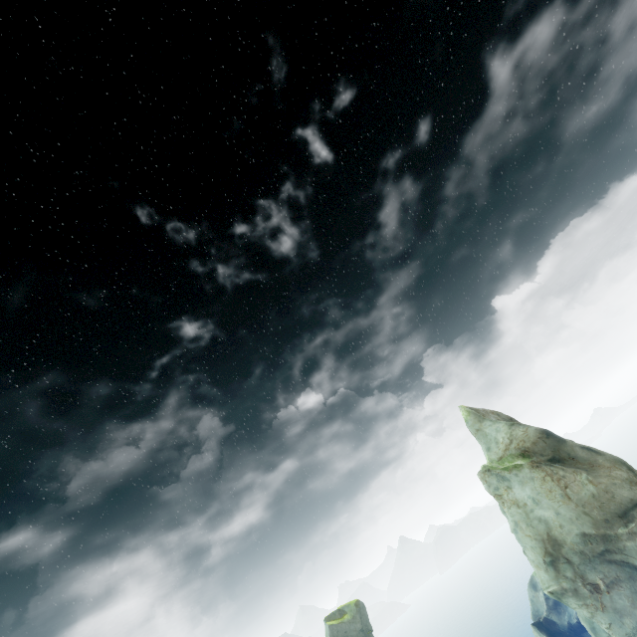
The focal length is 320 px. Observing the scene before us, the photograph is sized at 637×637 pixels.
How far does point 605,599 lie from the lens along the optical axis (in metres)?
25.7

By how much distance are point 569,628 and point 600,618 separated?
762 inches

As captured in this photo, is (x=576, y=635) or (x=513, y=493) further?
(x=576, y=635)

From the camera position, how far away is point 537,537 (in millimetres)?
29031

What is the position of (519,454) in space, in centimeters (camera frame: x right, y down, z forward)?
(2094, 1418, 3325)

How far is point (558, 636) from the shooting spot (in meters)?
37.8

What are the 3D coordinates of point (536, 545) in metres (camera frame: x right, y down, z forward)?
(19.89, 20.71, 29.00)

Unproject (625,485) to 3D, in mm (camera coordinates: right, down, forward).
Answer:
(26903, 14607, 27906)

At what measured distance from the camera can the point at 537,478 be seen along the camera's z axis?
30938 millimetres

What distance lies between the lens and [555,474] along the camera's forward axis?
30.3m

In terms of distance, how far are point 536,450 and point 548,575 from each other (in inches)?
412

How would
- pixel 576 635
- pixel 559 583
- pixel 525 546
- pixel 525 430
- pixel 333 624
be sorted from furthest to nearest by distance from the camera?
pixel 333 624, pixel 576 635, pixel 525 430, pixel 525 546, pixel 559 583

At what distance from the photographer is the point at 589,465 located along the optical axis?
30406 mm

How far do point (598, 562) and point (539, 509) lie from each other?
489 centimetres

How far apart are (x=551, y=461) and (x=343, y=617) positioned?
41.2 m

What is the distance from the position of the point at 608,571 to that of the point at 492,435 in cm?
1320

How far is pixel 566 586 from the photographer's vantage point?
27109mm

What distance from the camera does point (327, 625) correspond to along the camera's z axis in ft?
160

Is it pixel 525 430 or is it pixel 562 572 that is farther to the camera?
pixel 525 430

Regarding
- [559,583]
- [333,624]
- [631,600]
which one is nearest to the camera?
[631,600]

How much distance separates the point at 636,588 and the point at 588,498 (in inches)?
248

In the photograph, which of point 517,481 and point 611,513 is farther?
point 517,481

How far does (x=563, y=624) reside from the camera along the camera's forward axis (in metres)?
38.1
